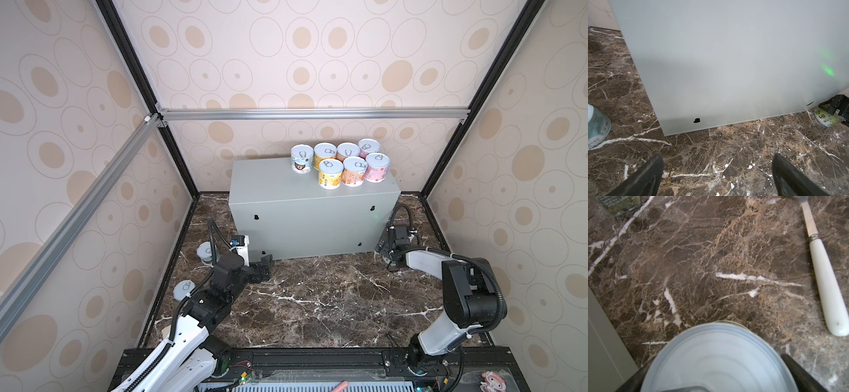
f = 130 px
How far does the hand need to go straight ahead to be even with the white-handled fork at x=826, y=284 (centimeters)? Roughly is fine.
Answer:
4 cm
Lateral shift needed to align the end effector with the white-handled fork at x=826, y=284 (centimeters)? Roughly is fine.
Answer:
9 cm right
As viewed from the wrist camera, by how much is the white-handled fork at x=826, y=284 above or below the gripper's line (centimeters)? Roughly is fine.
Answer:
4 cm up
